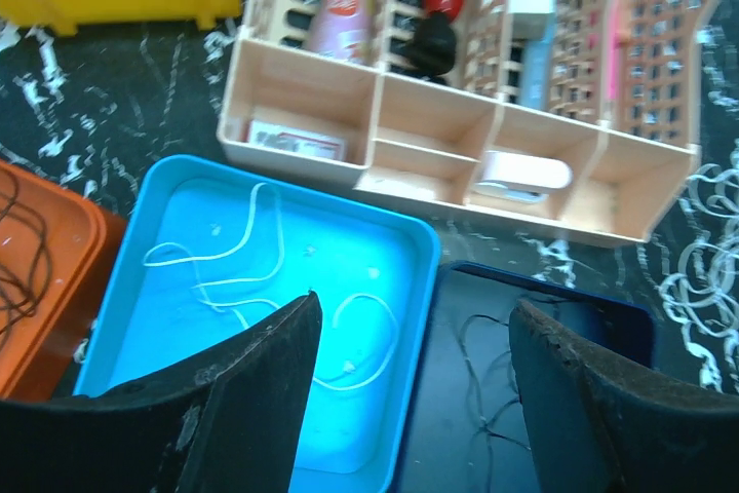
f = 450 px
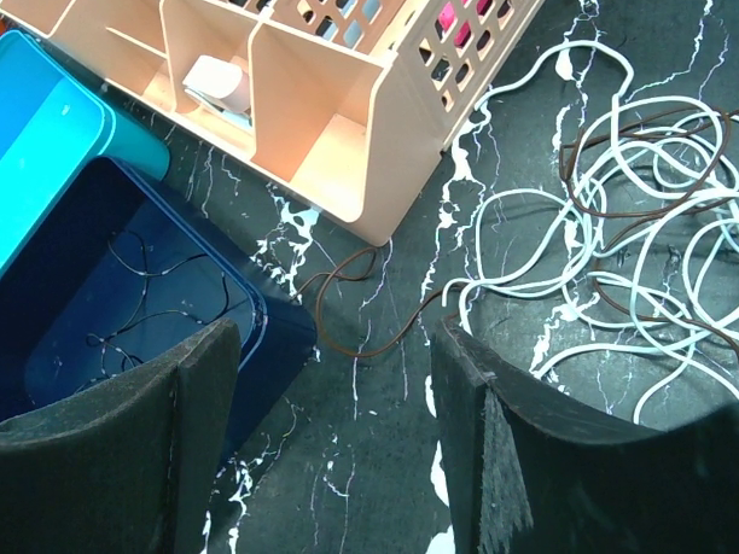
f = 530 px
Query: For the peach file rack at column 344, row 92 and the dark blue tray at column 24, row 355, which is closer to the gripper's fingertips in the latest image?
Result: the peach file rack
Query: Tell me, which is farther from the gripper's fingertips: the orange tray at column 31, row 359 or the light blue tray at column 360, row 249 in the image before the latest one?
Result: the orange tray
